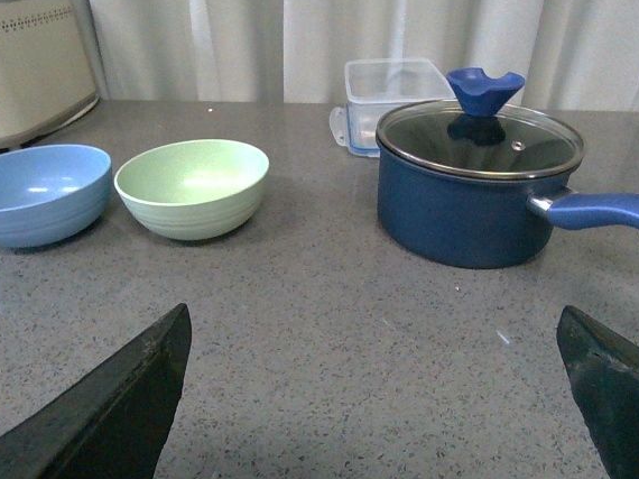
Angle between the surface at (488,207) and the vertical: 5 deg
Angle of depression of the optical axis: 34 deg
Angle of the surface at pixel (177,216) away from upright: 12 deg
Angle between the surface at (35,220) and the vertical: 13 deg
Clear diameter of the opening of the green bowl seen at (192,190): 128 millimeters
